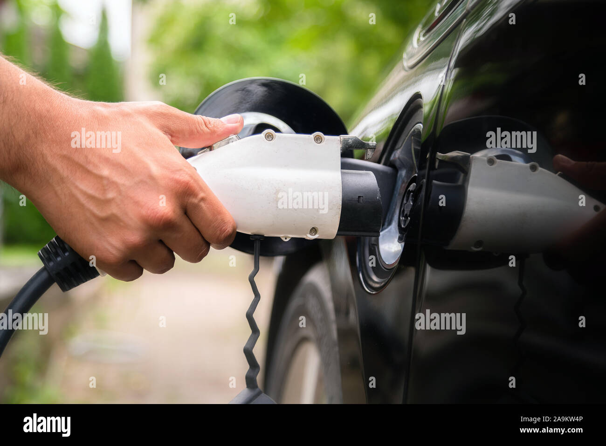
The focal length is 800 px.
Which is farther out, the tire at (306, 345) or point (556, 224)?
the tire at (306, 345)

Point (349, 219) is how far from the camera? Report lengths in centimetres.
119.4 cm

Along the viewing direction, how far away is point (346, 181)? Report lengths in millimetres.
1195 mm

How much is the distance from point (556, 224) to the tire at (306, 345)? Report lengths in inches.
32.6 in

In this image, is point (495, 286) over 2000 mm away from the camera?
nope

